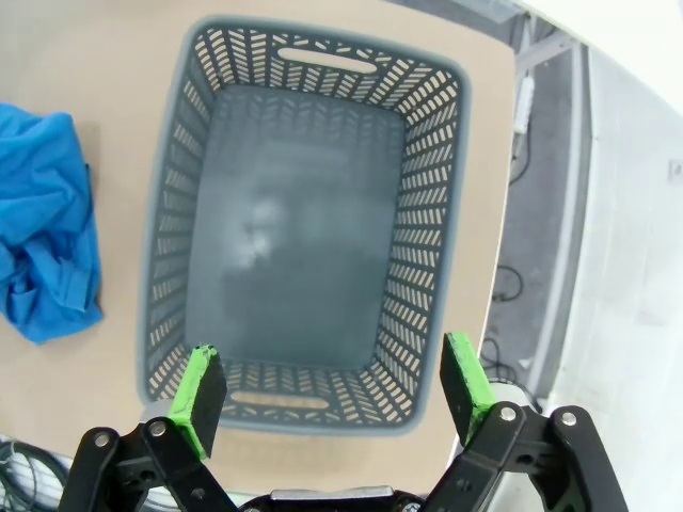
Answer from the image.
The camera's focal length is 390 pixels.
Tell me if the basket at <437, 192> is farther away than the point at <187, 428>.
Yep.
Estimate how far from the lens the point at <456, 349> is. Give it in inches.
Around 4.8in.
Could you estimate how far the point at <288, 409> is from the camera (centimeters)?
Around 31.6cm.
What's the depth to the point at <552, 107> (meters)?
Around 1.517m.
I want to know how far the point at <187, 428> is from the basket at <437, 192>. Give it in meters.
Around 0.290m.
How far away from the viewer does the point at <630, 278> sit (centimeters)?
Around 130.1cm.
